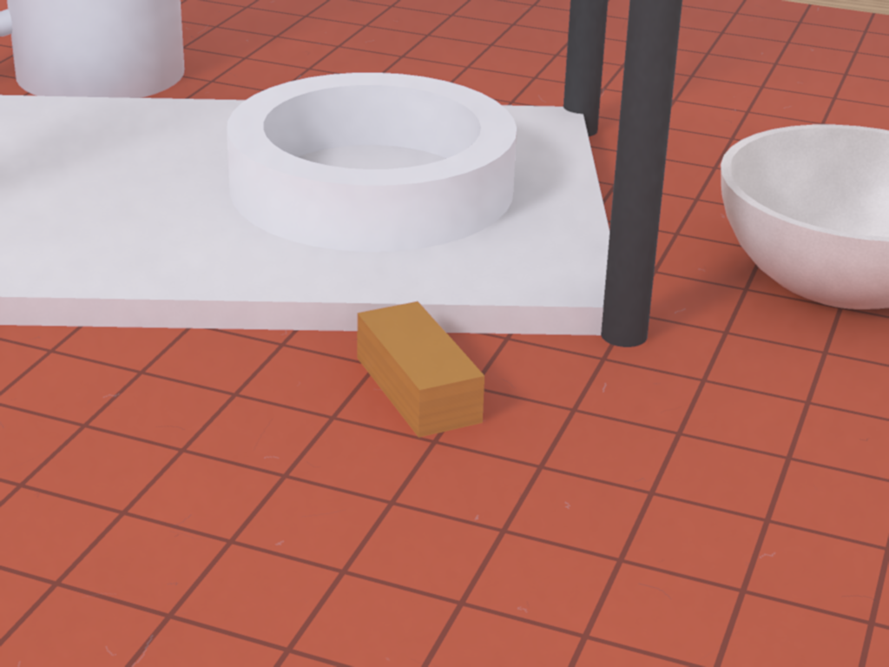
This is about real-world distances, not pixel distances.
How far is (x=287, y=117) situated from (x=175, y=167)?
45 mm

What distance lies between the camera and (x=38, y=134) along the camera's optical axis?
59.9 centimetres

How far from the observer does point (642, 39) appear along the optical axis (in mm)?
443

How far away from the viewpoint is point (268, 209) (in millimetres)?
528

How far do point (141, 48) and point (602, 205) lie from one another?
0.21 m

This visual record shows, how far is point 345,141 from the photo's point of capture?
1.955ft

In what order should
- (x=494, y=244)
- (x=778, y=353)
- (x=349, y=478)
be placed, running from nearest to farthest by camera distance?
(x=349, y=478) < (x=778, y=353) < (x=494, y=244)

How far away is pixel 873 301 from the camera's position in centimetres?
49.9

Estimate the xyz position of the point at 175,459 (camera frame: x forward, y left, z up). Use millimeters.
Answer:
(433, 74, -35)

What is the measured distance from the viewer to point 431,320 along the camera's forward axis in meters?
0.47

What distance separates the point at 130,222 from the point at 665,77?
0.634ft

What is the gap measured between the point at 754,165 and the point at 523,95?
0.15 metres

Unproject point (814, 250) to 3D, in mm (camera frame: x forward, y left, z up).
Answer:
(485, -114, 25)

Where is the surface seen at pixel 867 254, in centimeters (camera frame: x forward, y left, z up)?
(48.0, -12.8, 2.4)

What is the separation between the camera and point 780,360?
19.20 inches

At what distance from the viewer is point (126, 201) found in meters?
0.55

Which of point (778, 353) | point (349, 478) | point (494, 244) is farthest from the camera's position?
point (494, 244)

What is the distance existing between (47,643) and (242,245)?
188 millimetres

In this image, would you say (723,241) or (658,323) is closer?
(658,323)

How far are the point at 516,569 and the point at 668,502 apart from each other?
0.05 meters

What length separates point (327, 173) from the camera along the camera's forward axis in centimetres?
51.7

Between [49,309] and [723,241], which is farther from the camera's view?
[723,241]
